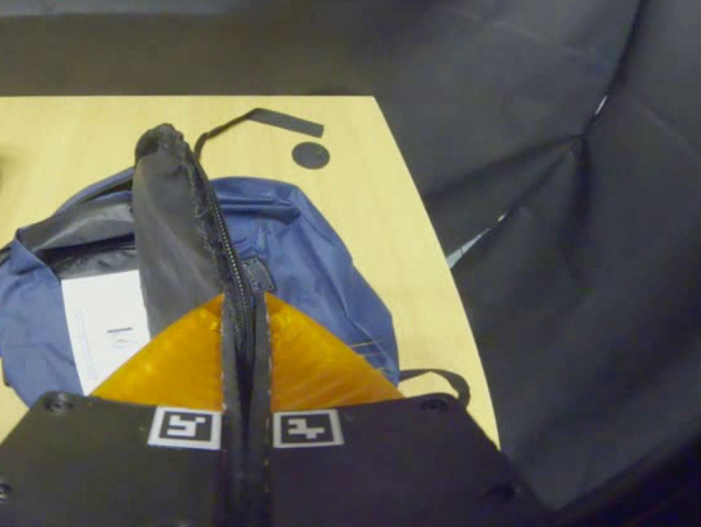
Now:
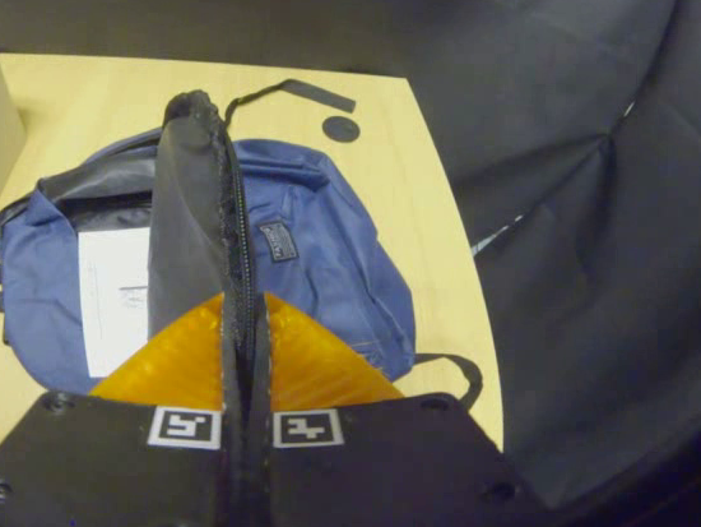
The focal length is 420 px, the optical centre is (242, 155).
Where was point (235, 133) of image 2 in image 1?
[205, 165]
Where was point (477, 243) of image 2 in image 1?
[455, 253]
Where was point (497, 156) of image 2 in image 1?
[469, 166]
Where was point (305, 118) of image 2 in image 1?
[274, 147]
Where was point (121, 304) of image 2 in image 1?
[110, 345]
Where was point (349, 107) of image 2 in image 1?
[318, 132]
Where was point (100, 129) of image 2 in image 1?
[72, 172]
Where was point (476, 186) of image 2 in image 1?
[451, 196]
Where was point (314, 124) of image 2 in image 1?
[283, 153]
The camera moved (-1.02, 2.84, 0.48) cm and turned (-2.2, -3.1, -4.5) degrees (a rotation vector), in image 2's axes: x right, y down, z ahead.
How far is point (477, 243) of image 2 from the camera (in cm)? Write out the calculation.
In image 1: (455, 253)
Lens distortion: too large to triangulate
Depth ≈ 89.2 cm
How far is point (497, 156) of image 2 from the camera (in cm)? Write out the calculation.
In image 1: (469, 166)
Lens distortion: too large to triangulate
Depth ≈ 69.5 cm
